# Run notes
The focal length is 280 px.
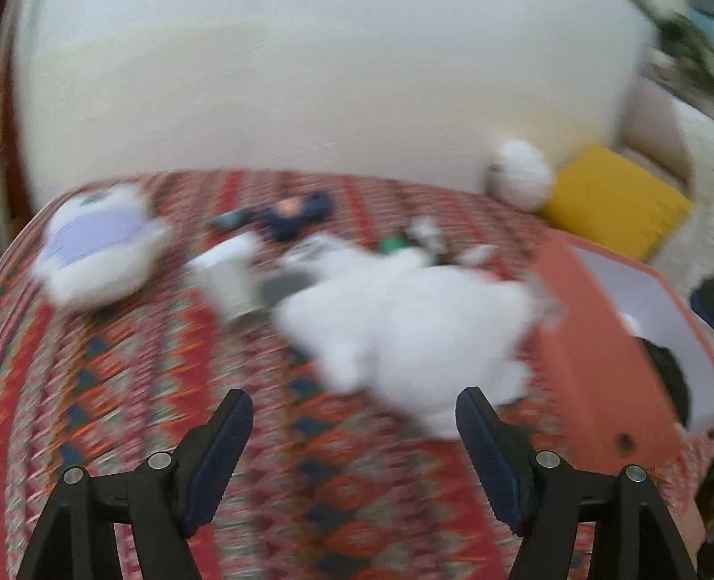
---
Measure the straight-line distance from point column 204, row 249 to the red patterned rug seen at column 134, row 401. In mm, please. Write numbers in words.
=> Two hundred twelve millimetres
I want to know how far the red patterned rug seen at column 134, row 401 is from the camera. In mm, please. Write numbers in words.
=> One hundred sixty-one millimetres
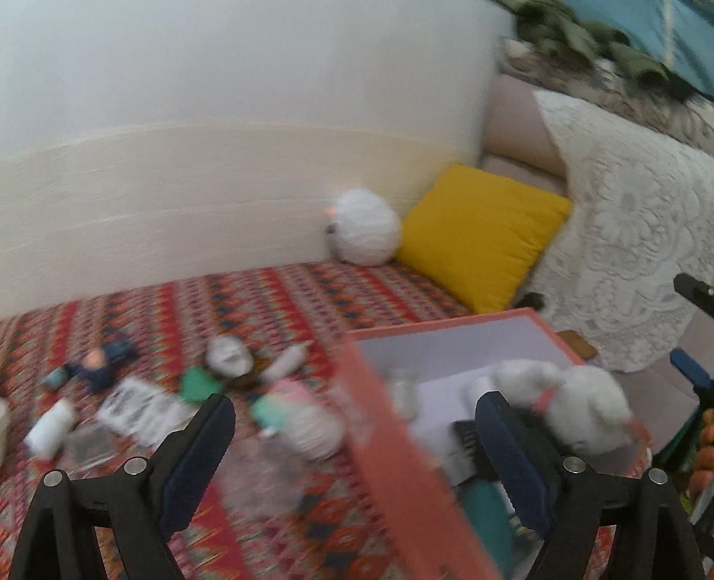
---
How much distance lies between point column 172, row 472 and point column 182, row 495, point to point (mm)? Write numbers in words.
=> Eight millimetres
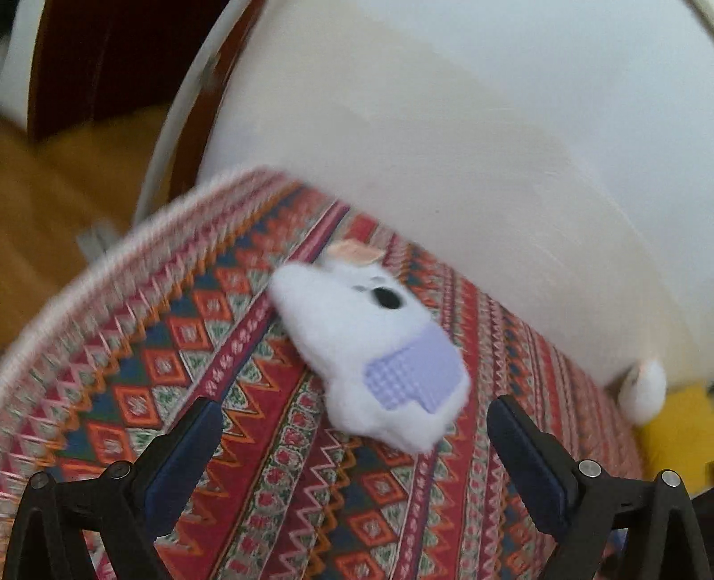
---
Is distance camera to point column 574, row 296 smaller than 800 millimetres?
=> Yes
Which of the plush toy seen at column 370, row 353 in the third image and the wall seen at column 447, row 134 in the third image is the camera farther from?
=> The wall
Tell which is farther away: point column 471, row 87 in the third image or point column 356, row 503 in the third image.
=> Point column 471, row 87 in the third image
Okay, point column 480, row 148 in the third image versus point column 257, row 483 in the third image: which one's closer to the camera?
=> Point column 257, row 483 in the third image
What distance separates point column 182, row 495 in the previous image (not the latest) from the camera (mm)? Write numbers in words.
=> Fifty-four millimetres
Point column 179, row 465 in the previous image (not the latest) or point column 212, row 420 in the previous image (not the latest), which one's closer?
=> Point column 179, row 465 in the previous image (not the latest)
